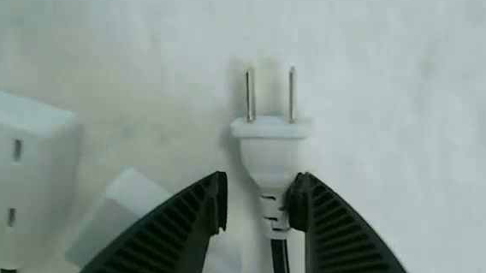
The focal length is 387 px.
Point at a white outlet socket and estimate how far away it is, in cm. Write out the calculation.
Location: (11, 167)
Edges: (25, 98), (25, 263)
Apparent size = 263 - 98 = 165 px
Physical size: about 5.8 cm
Distance from the camera = focal length * physical size / apparent size = 387 * 5.8 / 165 = 13.6 cm
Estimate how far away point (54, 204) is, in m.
0.133
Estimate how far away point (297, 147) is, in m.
0.124
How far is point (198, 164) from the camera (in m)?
0.131
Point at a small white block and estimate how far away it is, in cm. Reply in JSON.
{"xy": [110, 211], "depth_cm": 13.2}
